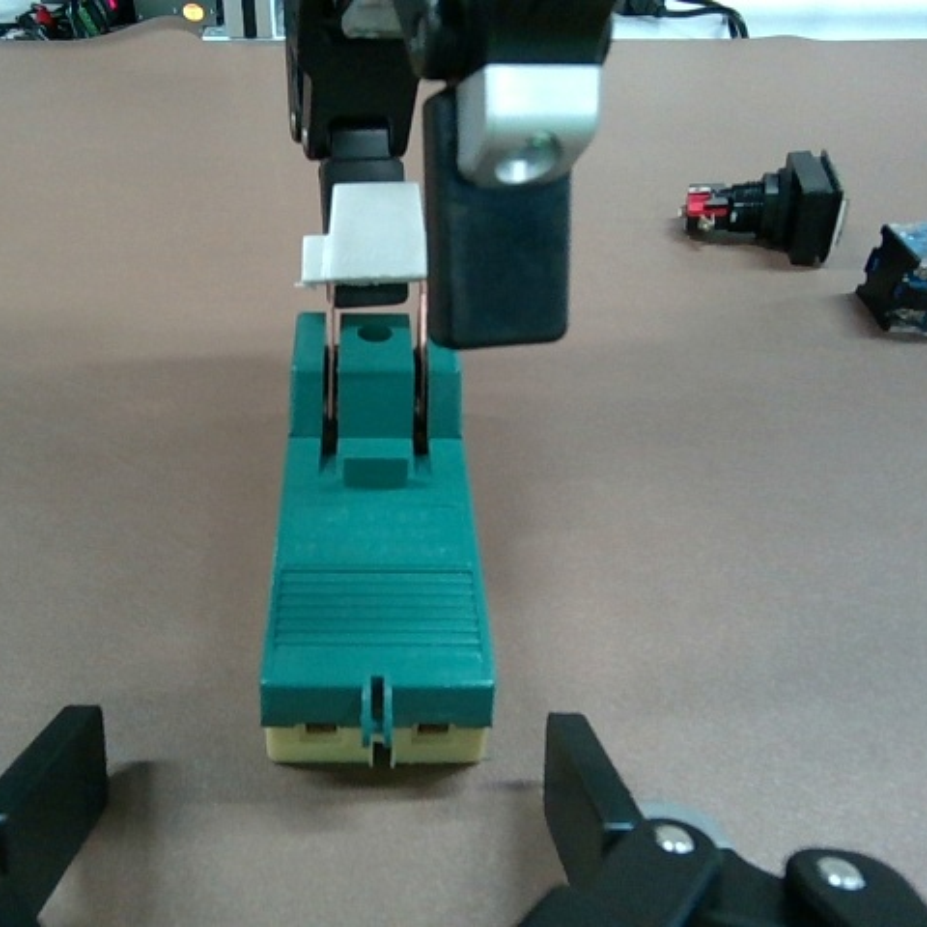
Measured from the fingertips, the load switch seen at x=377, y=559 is 4.6 centimetres away.
